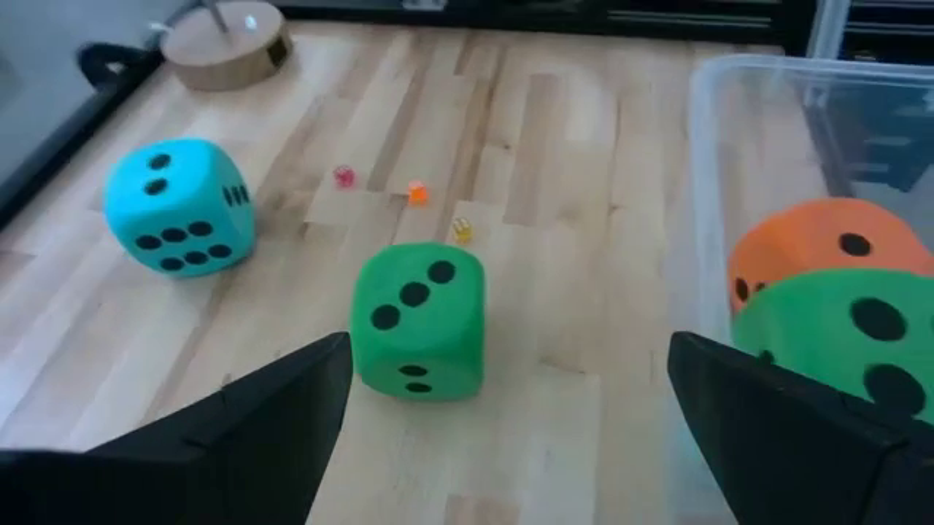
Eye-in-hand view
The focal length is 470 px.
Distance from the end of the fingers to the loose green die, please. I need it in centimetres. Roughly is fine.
Distance is 16 centimetres.
